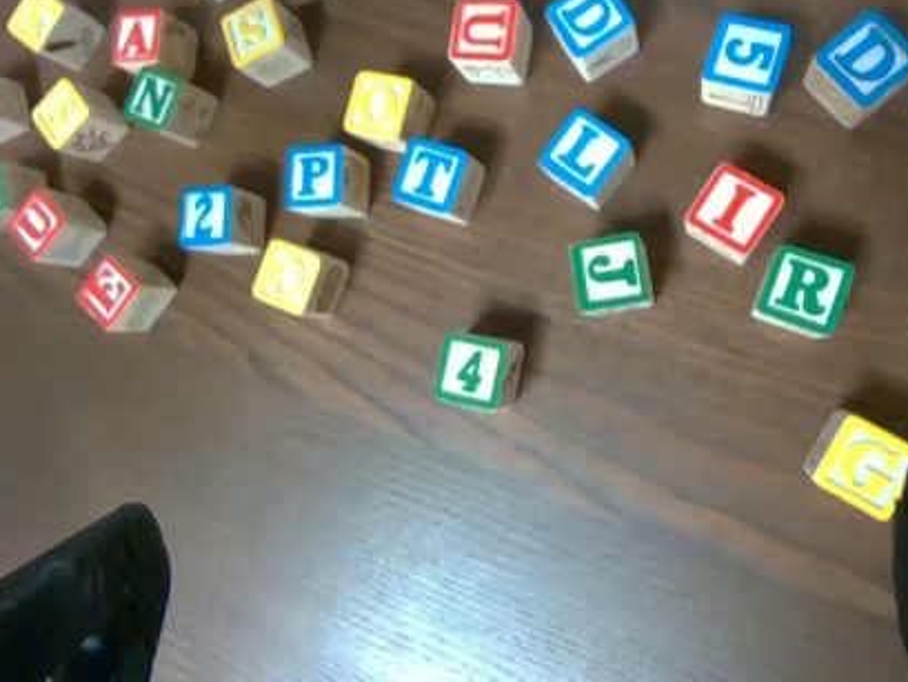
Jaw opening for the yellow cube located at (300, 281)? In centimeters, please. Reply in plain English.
Just about 4.0 cm.
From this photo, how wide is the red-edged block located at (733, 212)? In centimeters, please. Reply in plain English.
Roughly 2.9 cm.
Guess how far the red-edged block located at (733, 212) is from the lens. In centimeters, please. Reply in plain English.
29.2 cm from the camera.
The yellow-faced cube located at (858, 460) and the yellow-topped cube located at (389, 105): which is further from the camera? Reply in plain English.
The yellow-topped cube lies farther out.
